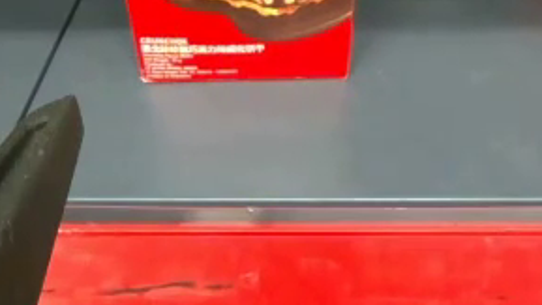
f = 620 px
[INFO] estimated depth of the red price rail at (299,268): 24.0 cm
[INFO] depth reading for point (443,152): 25.3 cm
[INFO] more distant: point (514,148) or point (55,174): point (514,148)
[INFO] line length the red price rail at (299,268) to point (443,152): 7.7 cm
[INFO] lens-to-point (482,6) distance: 33.6 cm
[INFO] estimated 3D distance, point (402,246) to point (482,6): 17.1 cm
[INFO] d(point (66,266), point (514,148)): 18.9 cm
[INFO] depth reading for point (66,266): 24.3 cm
